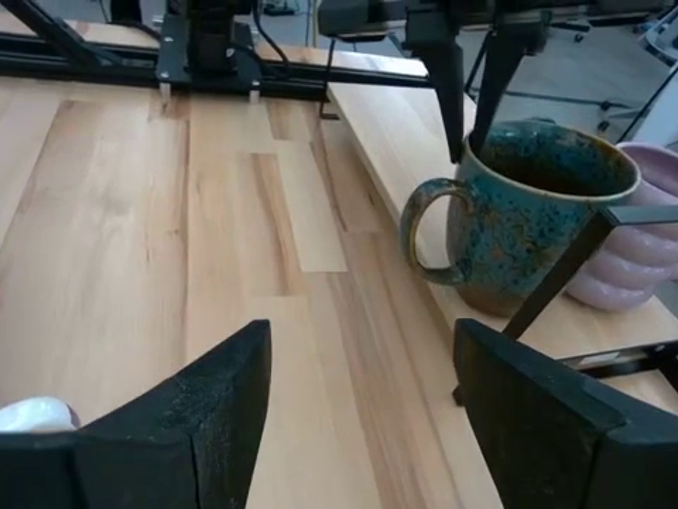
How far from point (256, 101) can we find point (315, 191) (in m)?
0.18

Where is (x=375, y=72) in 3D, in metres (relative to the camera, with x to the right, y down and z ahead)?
(0.052, -0.268, 0.678)

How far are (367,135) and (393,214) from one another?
0.404 ft

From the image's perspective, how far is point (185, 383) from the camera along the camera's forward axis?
71 millimetres

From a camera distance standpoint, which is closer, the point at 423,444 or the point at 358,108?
the point at 423,444

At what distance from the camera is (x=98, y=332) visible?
309 millimetres

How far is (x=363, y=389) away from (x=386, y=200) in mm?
180

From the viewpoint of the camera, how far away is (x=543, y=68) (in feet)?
11.22

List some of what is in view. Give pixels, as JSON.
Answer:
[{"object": "bar", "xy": [568, 283]}]

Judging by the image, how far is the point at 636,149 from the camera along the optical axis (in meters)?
0.34

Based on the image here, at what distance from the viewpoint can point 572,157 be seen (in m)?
0.31

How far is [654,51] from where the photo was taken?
2761 millimetres

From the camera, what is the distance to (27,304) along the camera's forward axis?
0.31 metres

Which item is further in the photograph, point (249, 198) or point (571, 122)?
point (571, 122)

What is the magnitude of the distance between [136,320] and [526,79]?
343.4cm

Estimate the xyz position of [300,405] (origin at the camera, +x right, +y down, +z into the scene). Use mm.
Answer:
(-26, 101, 305)

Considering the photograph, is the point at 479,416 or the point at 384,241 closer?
the point at 479,416

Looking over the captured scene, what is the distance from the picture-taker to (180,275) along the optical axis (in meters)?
0.36
